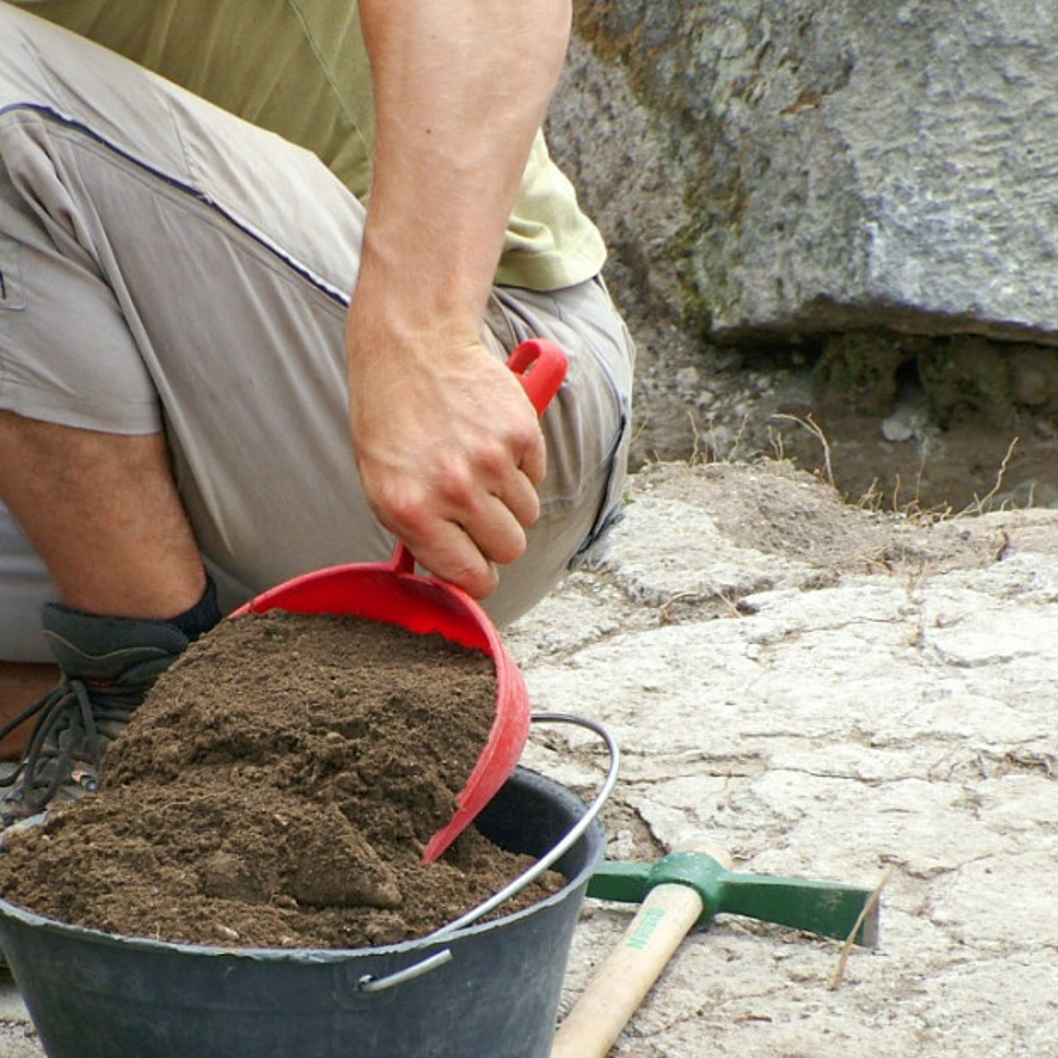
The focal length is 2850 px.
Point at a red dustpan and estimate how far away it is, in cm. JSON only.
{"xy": [440, 617], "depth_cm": 148.4}
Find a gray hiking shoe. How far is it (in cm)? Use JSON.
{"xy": [80, 704], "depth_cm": 173.6}
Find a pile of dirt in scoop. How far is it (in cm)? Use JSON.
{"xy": [276, 796], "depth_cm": 135.6}
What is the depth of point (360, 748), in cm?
136.0
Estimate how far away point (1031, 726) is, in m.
2.032
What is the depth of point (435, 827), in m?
1.378
